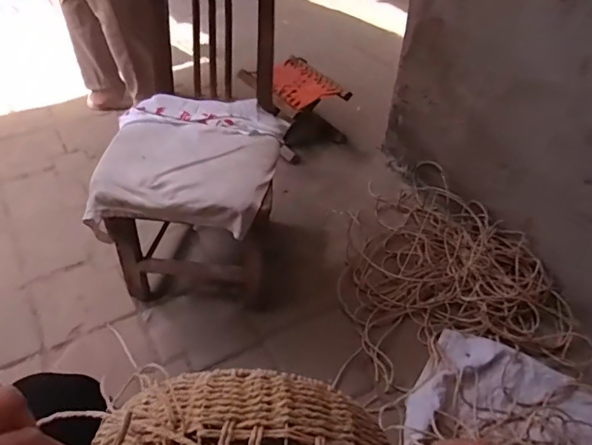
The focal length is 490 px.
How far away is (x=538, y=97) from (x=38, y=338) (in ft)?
3.86

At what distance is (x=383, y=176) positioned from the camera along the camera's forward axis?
1523mm

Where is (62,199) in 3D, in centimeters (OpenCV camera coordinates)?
(-67.1, -6.6, 140.3)

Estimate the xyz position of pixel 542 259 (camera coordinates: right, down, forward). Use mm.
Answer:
(573, 87, 1167)

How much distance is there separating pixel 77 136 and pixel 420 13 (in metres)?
1.11

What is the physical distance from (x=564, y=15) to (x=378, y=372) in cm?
77.5

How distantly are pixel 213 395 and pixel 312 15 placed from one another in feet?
8.03

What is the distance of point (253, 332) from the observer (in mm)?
1071

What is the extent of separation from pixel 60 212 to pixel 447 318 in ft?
3.44

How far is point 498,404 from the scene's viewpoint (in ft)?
3.30

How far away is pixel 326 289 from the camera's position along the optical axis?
45.60 inches

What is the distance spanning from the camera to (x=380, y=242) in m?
1.30

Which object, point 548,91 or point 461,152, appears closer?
point 548,91

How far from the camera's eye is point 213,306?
1.14m

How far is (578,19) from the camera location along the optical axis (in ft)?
2.98

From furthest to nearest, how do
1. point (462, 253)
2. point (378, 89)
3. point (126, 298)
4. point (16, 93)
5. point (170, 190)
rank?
1. point (16, 93)
2. point (378, 89)
3. point (462, 253)
4. point (126, 298)
5. point (170, 190)

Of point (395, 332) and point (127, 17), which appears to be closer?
point (395, 332)

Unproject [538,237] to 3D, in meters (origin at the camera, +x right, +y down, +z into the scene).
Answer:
(0.566, 0.034, 1.169)

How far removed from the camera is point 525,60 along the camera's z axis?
3.377ft

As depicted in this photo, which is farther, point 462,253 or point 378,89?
point 378,89

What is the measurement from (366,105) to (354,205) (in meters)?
0.50

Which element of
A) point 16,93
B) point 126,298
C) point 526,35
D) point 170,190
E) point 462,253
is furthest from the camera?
point 16,93

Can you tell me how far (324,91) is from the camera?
1526 mm
